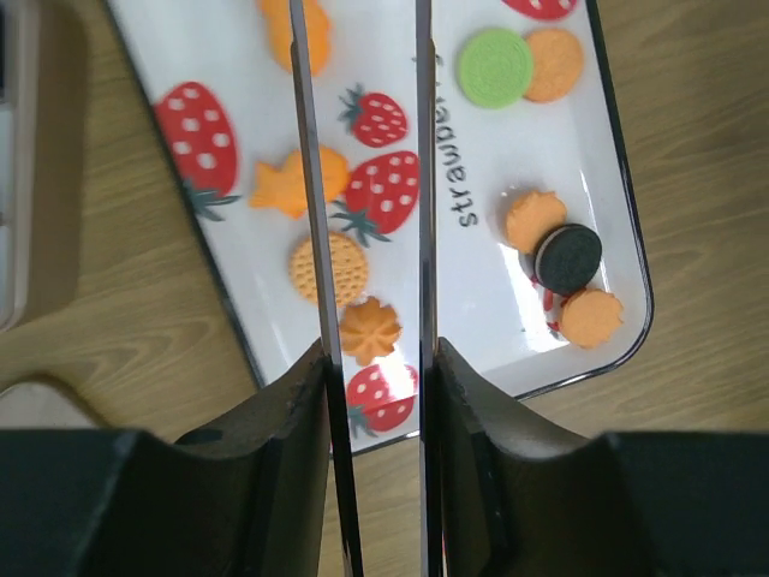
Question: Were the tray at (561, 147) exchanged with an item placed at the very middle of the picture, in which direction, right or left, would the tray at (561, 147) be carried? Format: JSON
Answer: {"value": "left"}

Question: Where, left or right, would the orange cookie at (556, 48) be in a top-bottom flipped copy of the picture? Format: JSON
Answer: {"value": "right"}

